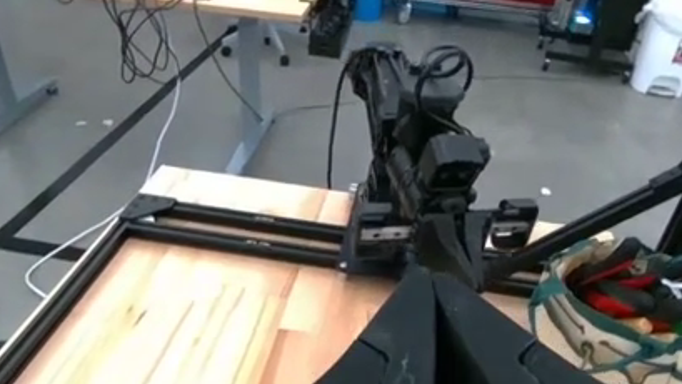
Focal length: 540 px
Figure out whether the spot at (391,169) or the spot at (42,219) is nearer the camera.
the spot at (391,169)
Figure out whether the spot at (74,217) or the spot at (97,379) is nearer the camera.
the spot at (97,379)
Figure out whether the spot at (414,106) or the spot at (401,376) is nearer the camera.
the spot at (401,376)
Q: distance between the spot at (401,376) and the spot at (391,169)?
around 50.5 cm
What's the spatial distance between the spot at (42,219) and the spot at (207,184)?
around 157.4 cm
